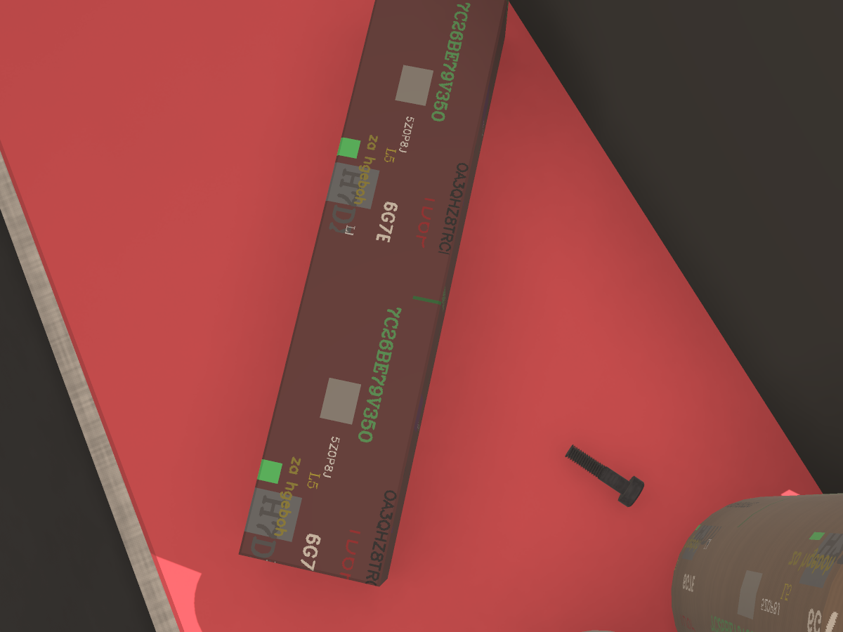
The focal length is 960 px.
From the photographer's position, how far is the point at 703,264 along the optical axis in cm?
30.2

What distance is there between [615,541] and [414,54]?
16.8cm

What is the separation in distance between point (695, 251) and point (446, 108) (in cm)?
9.0

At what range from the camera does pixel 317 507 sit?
0.910 ft

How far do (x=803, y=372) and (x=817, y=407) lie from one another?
0.012 m

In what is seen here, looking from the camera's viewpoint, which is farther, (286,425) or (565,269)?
(565,269)

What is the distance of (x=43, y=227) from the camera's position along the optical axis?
335mm

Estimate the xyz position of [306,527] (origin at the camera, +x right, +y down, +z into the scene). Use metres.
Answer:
(-0.033, 0.061, 0.276)

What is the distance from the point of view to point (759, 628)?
8.33 inches

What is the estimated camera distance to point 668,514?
30.8 cm

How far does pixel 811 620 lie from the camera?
0.182 m

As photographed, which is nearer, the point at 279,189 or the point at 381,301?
the point at 381,301

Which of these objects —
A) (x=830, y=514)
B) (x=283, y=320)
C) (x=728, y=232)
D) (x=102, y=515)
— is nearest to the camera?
(x=830, y=514)

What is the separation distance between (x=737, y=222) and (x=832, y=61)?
0.265 feet

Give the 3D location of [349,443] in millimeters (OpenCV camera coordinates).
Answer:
(-21, 37, 281)

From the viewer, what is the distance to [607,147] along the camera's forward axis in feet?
1.077

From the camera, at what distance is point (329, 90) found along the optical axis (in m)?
0.341
